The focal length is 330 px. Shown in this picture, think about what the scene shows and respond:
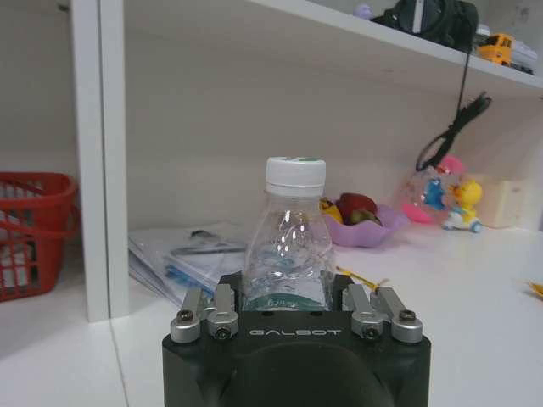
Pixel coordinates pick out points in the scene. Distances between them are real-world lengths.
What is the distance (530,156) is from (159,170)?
89.1 cm

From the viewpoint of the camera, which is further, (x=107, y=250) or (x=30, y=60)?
(x=30, y=60)

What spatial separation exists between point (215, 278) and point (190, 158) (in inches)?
11.29

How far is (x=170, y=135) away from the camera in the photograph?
1.844 feet

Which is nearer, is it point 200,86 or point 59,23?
point 59,23

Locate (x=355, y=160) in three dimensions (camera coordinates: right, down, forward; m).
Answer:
(0.210, -0.109, 0.795)

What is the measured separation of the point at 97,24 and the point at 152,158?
296 millimetres

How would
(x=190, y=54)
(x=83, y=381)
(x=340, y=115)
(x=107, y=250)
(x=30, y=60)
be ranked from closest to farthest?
(x=83, y=381) < (x=107, y=250) < (x=30, y=60) < (x=190, y=54) < (x=340, y=115)

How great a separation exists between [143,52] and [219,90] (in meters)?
0.134

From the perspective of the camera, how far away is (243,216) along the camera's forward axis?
0.674 meters

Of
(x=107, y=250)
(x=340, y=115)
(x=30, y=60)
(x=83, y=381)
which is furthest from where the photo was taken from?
(x=340, y=115)

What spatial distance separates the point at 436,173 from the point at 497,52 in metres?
0.272

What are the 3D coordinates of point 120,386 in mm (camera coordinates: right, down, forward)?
(-113, 139, 254)

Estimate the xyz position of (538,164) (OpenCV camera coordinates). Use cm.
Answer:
(67.5, -10.3, 82.0)

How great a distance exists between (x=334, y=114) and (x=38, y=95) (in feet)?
1.776

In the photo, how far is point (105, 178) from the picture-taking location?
11.88 inches

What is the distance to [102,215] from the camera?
1.009 ft

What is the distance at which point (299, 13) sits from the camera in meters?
0.370

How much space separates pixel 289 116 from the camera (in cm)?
67.2

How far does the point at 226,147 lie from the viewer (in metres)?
0.619

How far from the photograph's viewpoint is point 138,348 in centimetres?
29.6

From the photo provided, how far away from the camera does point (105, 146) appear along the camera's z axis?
29.6 cm
